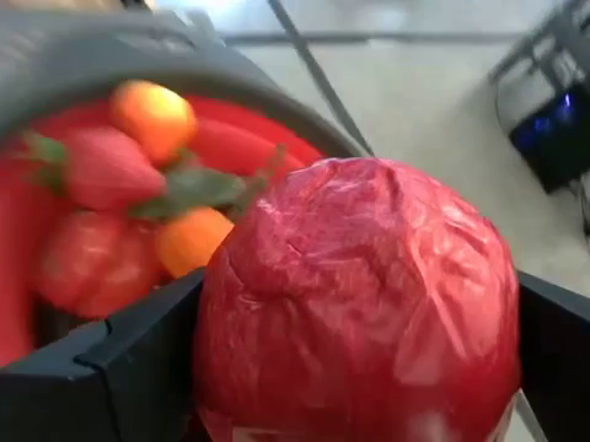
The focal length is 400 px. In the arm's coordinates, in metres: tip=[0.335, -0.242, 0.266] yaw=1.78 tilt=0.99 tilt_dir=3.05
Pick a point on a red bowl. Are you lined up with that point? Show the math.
Red bowl: at (3, 214)
Where the gripper would land if lowered straight down: (361, 286)
Error right in the picture ~ -0.111 m
Error up in the picture ~ 0.039 m
Picture right, in the arm's axes = (cos(yaw), sin(yaw)) = (cos(1.78), sin(1.78)) = (-0.208, 0.978)
Picture up, in the arm's axes = (-sin(yaw), cos(yaw)) = (-0.978, -0.208)
Move = error right * picture right + error up * picture up = -0.111 * (-0.208, 0.978) + 0.039 * (-0.978, -0.208) = (-0.015, -0.117) m
New position = tip + move = (0.335, -0.242) + (-0.015, -0.117) = (0.320, -0.359) m
Distance to move = sqrt((-0.015)**2 + (-0.117)**2) = 0.118 m
Lined up (within 0.02 m)? 0.118 >= 0.02, so no
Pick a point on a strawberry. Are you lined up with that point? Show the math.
Strawberry: at (110, 173)
Where the gripper would land if lowered straight down: (361, 286)
Error right in the picture ~ -0.078 m
Error up in the picture ~ 0.056 m
Picture right, in the arm's axes = (cos(yaw), sin(yaw)) = (cos(1.78), sin(1.78)) = (-0.208, 0.978)
Picture up, in the arm's axes = (-sin(yaw), cos(yaw)) = (-0.978, -0.208)
Move = error right * picture right + error up * picture up = -0.078 * (-0.208, 0.978) + 0.056 * (-0.978, -0.208) = (-0.039, -0.088) m
New position = tip + move = (0.335, -0.242) + (-0.039, -0.088) = (0.296, -0.330) m
Distance to move = sqrt((-0.039)**2 + (-0.088)**2) = 0.096 m
Lined up (within 0.02 m)? 0.096 >= 0.02, so no
